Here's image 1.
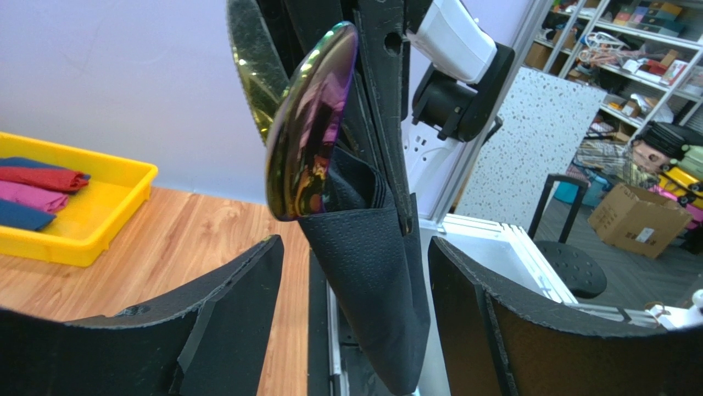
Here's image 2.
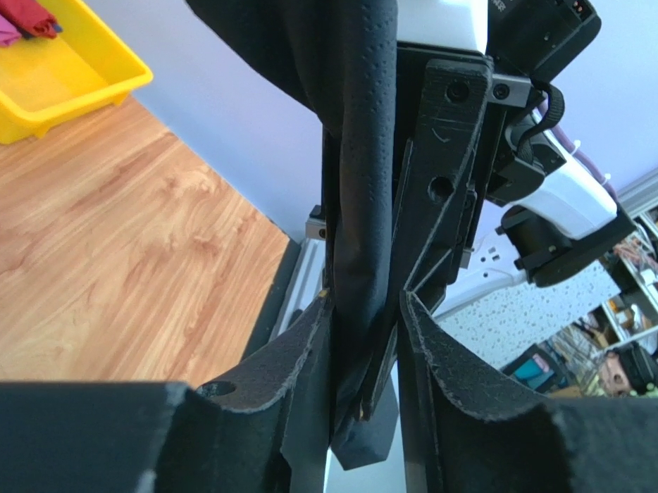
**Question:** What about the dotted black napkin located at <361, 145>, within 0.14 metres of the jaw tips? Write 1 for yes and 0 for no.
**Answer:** 1

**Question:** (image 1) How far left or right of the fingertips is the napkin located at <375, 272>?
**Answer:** 0.008 metres right.

